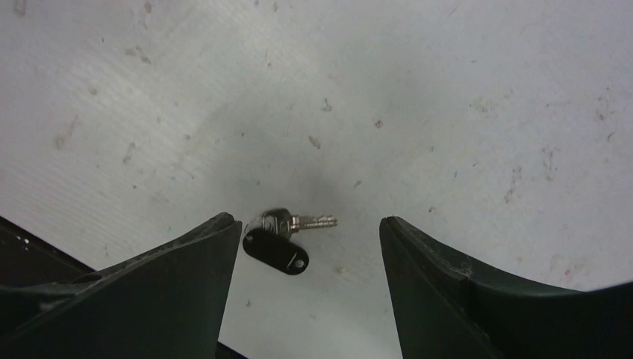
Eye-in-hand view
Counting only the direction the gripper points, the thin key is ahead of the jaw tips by 3.6 centimeters.
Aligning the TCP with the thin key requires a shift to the left.
